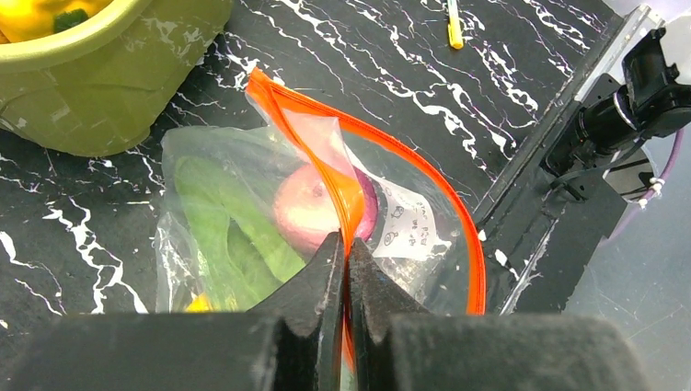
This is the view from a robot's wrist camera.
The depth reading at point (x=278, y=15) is 0.441 m.
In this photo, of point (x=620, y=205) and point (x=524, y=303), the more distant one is point (x=620, y=205).
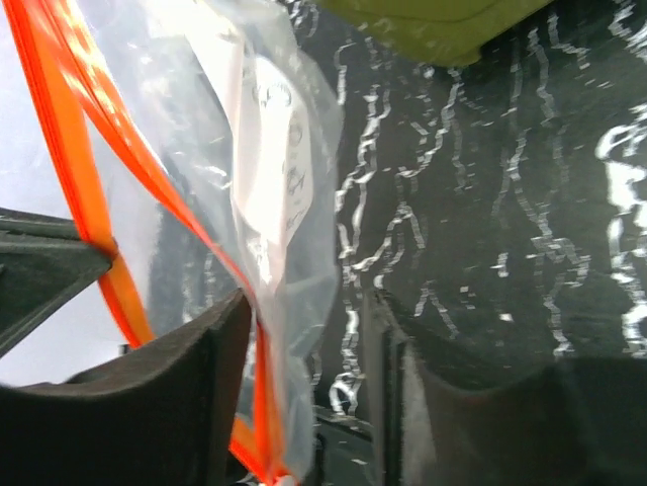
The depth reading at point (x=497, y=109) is 0.304 m.
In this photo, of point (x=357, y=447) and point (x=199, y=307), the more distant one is point (x=199, y=307).
